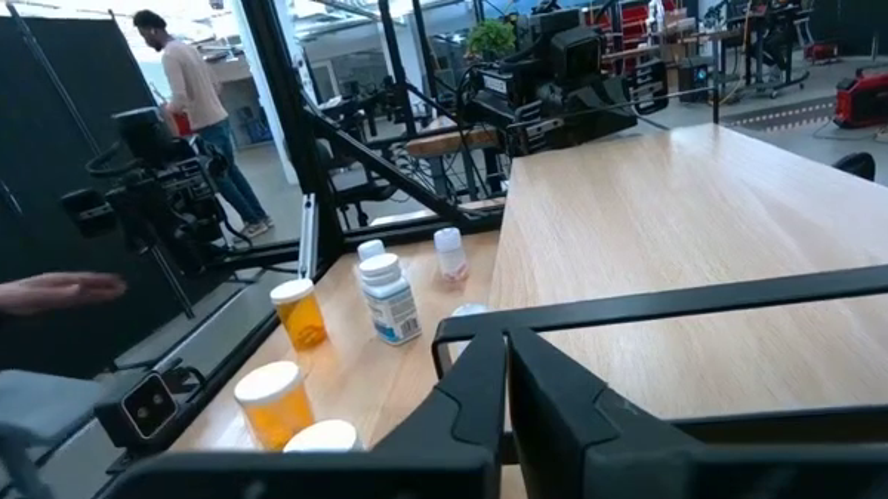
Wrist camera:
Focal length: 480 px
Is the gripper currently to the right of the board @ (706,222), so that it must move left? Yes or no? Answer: no
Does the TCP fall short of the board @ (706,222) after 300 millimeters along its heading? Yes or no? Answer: no
